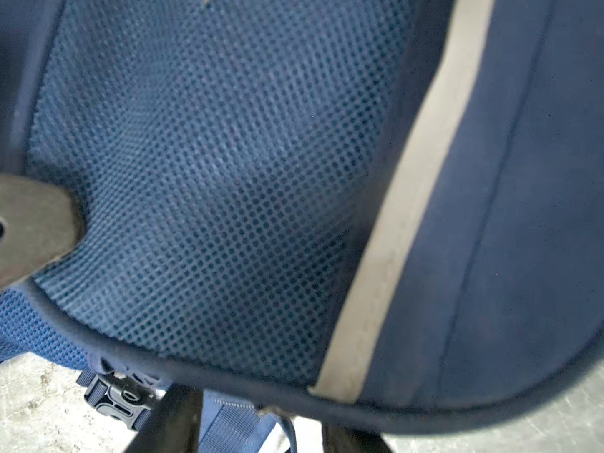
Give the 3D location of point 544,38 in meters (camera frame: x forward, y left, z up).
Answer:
(0.056, -0.042, 0.031)

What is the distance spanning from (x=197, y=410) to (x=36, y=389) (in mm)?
226

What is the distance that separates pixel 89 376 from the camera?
0.194 metres

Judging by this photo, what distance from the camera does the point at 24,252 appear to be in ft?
0.182

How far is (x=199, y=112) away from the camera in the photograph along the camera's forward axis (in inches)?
2.36

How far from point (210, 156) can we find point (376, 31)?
41 mm

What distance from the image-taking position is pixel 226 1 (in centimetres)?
5.9

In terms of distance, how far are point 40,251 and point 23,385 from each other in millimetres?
247

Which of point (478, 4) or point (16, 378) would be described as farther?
point (16, 378)

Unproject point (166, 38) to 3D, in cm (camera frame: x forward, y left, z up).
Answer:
(6.2, 3.3, 4.2)

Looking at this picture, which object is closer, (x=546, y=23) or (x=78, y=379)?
(x=546, y=23)

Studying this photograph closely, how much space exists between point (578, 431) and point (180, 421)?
249 mm

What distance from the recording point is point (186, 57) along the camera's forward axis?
60mm

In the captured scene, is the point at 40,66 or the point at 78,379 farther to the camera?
the point at 78,379

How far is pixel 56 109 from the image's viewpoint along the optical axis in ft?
0.210

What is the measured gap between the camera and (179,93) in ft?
0.198

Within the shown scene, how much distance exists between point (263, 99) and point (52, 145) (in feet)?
0.186

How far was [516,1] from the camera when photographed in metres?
0.054

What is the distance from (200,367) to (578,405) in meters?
0.246

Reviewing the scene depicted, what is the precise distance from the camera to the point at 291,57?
5.8 centimetres

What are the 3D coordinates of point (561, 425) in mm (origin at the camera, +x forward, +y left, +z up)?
(203, -157, -114)
